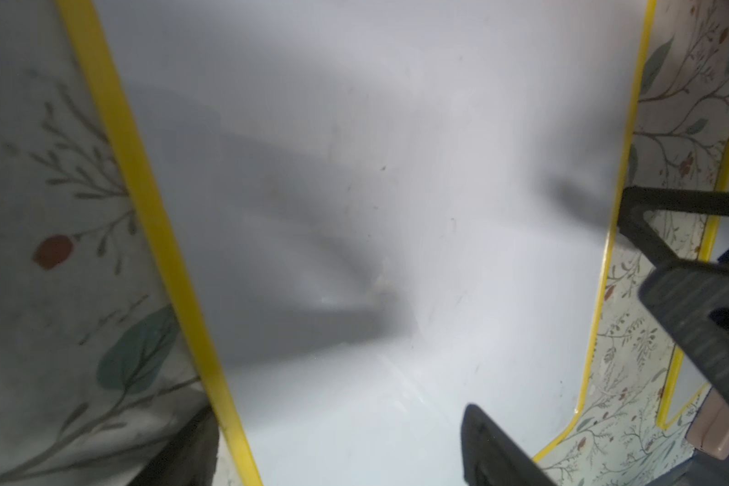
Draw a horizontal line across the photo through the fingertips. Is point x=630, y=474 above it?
no
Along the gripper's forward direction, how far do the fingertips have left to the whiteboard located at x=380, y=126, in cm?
3.8 cm
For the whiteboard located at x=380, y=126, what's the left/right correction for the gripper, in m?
0.014 m right
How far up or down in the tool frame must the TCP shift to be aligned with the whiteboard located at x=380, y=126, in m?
0.076 m up
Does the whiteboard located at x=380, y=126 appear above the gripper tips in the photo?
yes
